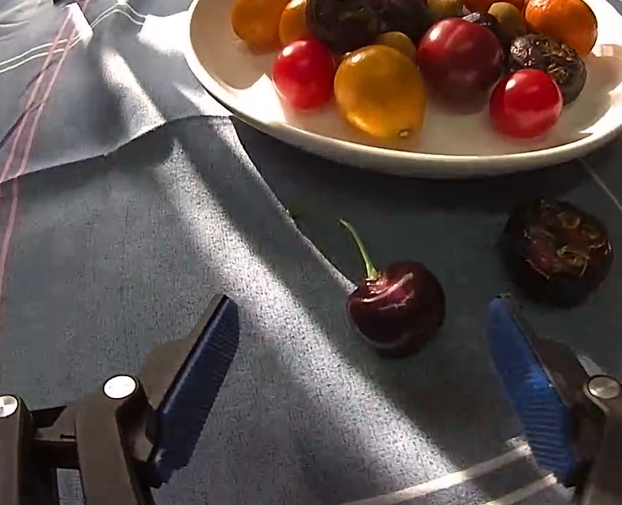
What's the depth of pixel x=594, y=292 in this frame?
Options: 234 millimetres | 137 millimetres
137 millimetres
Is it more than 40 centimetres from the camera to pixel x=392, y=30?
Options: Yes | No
No
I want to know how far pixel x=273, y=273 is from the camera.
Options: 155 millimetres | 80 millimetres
155 millimetres
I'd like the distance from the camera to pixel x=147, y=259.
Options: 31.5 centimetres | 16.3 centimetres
16.3 centimetres
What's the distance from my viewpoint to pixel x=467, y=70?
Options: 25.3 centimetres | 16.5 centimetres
16.5 centimetres
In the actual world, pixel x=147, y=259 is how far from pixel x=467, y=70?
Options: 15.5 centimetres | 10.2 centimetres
15.5 centimetres
